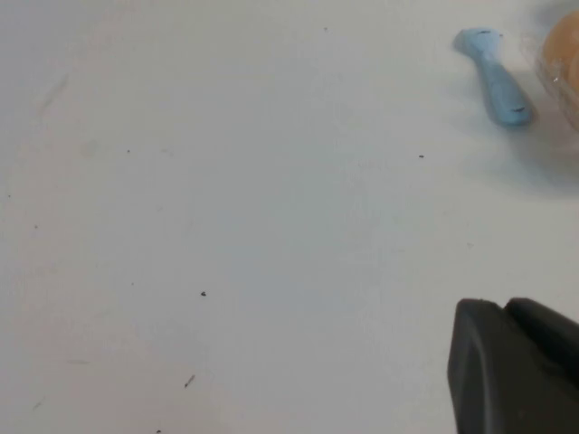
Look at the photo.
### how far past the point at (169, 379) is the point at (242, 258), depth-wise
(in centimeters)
~5.3 centimeters

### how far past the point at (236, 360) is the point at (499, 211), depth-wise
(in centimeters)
~5.8 centimeters

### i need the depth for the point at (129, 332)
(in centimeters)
~27.3 centimeters

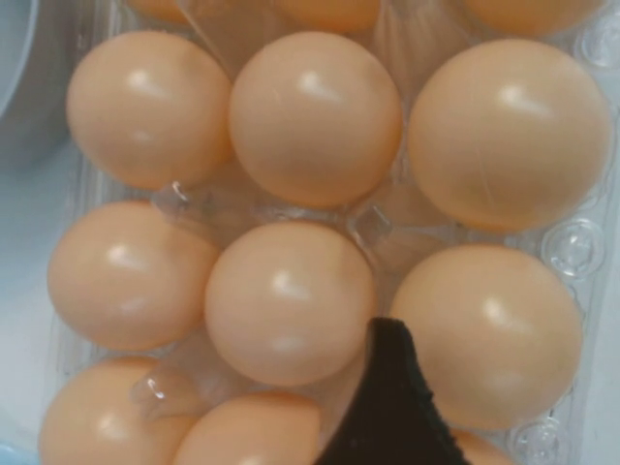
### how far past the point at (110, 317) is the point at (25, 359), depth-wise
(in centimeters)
~8.3 centimeters

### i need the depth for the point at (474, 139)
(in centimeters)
~13.1 centimeters

